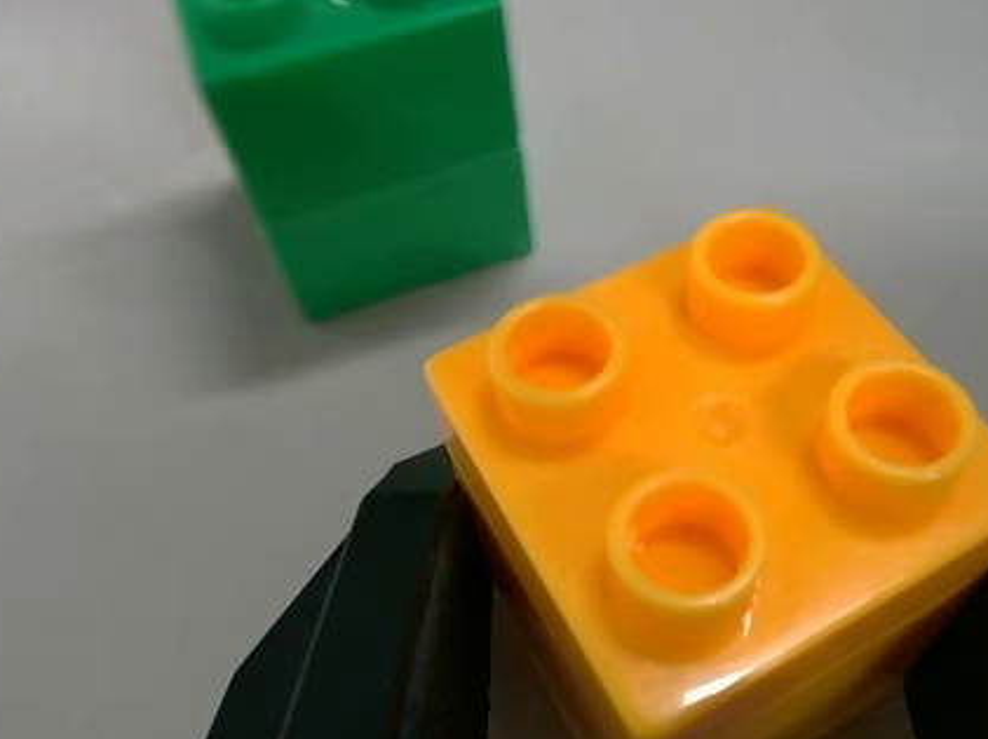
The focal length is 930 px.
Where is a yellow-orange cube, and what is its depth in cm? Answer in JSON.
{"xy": [740, 498], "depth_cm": 6.4}
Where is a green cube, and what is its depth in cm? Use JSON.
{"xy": [339, 5], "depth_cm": 9.0}
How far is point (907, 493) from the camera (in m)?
0.065
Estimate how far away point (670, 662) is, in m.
0.064
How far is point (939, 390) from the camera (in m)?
0.069
